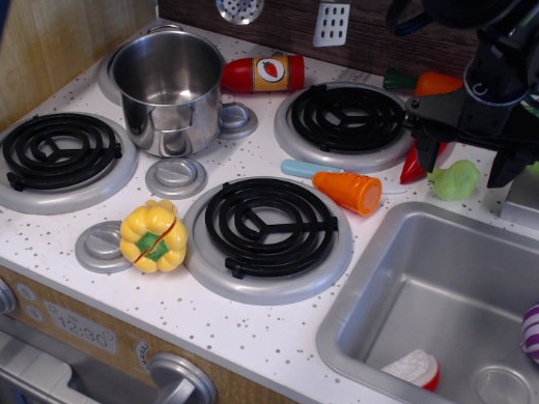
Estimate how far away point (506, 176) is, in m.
0.463
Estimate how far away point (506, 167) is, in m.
0.451
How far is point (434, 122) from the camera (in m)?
0.451
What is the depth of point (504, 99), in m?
0.388
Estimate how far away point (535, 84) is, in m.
0.374
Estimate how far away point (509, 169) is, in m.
0.452
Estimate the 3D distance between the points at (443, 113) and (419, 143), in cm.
2.9
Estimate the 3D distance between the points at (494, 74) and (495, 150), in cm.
9.0
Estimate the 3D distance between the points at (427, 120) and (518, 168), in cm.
7.2
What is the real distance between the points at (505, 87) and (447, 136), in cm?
8.4
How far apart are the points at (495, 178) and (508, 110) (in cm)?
8.3
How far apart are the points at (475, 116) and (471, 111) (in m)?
0.006
